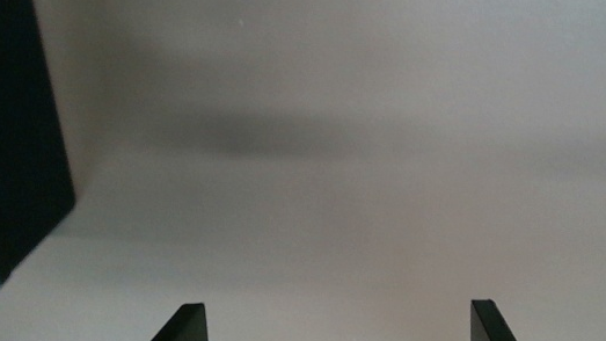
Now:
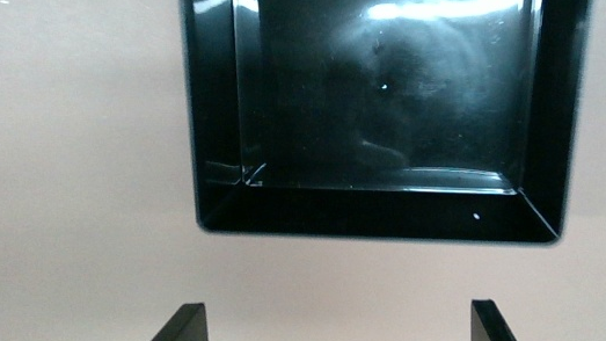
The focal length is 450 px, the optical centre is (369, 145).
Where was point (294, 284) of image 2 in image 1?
[475, 270]
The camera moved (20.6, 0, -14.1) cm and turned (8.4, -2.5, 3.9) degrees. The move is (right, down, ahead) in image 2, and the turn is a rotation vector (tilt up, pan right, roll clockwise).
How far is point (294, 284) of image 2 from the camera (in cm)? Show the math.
Same point in image 1: (475, 270)
Lens distortion: small
Without the rotation = (475, 270) rotated by (-8.4, 2.5, -3.9) degrees = (513, 338)
Shift in x = 513 - 294 = 219 px
Pixels from centre = 513 - 369 = 144 px
Depth = (focal length * move right - pixels from centre * move ahead) / shift = (450 * 20.6 - 144 * (-14.1)) / 219 = (9270 - (-2030.4)) / 219 = 11300.4 / 219 = 51.6 cm
